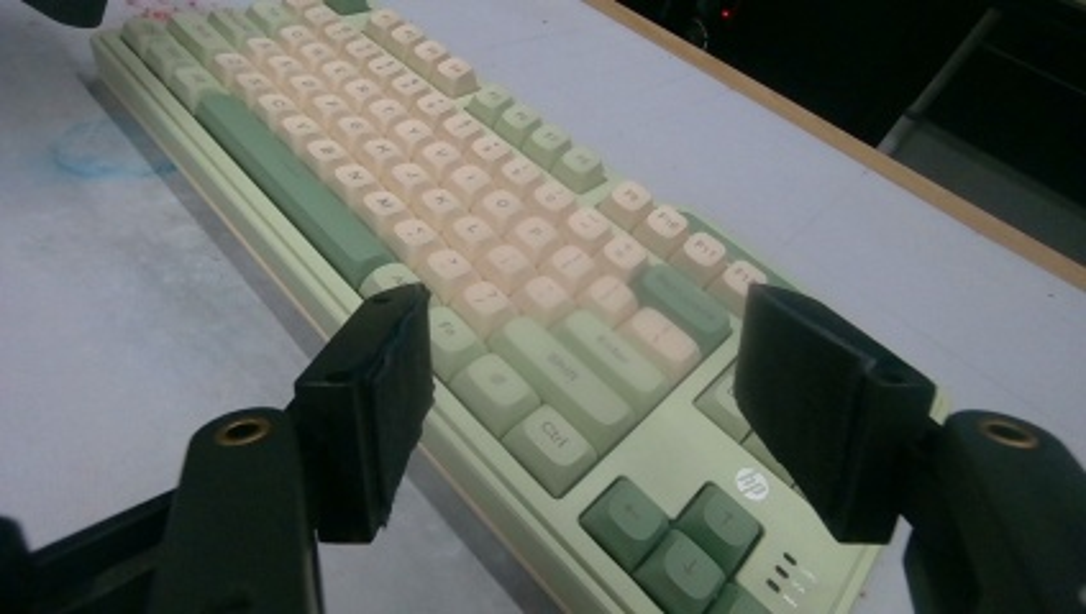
gripper aperture needed for the Ctrl key at pixel column 544, row 441? Measure in centimeters. Answer in JSON.
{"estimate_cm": 2.1}
How far apart are the keyboard at pixel column 385, row 172 and the green space bar at pixel column 311, row 205 in real space, point to point? Measure in centimeters. Answer in JSON.
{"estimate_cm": 3.7}
What's the depth of the Ctrl key at pixel column 544, row 441 in this frame? Measure in centimeters. Answer in JSON.
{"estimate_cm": 15.5}
